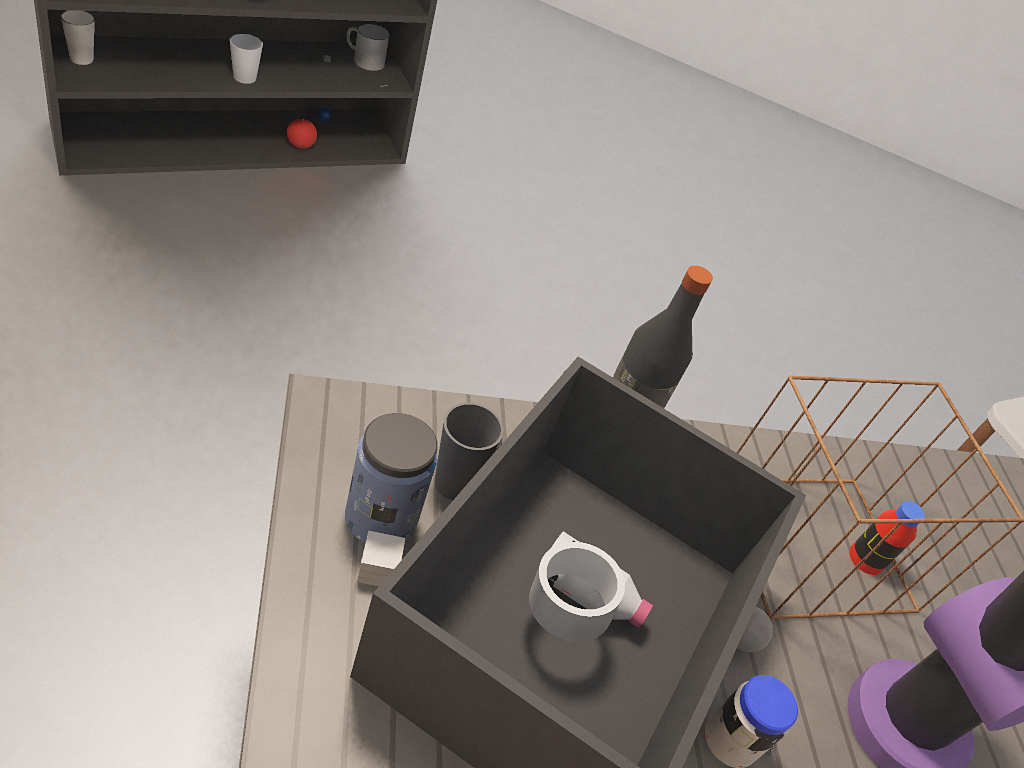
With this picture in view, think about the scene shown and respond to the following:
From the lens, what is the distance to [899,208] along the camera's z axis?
10.585ft

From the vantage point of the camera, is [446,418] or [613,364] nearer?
[446,418]

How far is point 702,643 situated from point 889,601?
1.012ft

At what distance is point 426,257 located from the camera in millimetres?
2422

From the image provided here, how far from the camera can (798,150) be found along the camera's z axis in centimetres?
332.8

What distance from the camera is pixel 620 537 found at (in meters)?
1.132

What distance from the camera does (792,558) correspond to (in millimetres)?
1182

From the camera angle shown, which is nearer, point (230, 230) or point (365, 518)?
point (365, 518)

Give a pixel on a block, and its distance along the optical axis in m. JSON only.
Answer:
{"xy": [379, 557], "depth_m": 0.987}

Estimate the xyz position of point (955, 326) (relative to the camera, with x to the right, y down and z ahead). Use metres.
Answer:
(1.356, -0.176, 2.820)

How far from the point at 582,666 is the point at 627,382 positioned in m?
0.337

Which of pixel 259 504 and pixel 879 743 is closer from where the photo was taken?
pixel 879 743

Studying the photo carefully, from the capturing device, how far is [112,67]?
7.350 ft

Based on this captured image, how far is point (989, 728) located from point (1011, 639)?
0.354ft

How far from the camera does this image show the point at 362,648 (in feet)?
2.900

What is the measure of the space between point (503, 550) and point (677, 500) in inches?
8.68

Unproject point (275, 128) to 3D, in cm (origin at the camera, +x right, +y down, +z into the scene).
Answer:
(-66.8, -72.2, 260.7)

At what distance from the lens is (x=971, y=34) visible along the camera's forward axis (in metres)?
3.152
